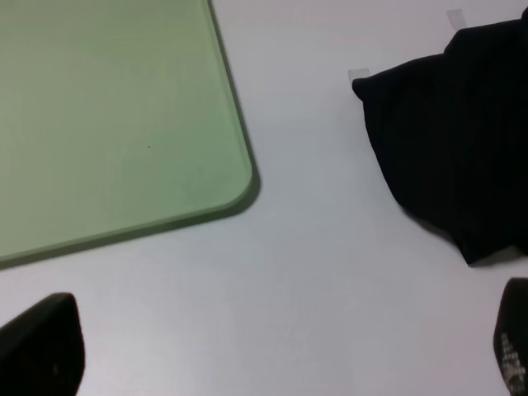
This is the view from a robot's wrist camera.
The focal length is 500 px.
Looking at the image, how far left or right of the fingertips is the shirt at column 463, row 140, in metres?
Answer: 0.156 m to the right.
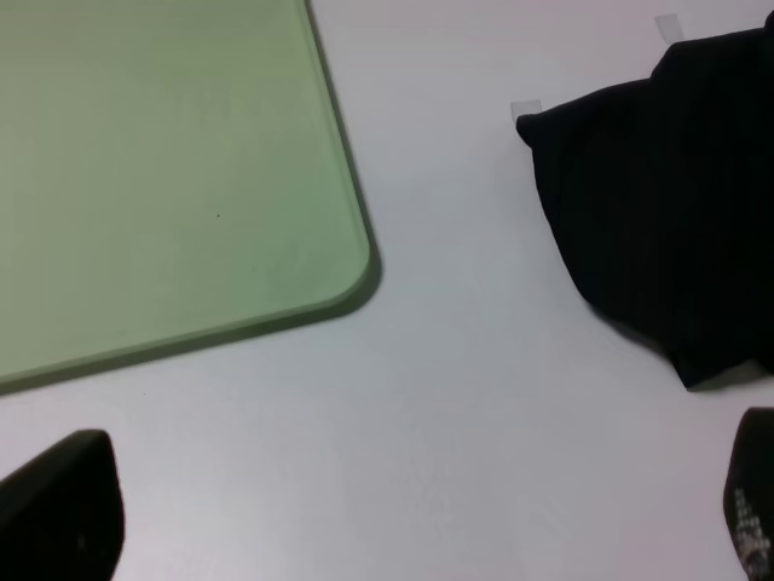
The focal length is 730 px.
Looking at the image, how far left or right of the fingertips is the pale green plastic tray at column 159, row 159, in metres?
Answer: 0.143 m to the left.
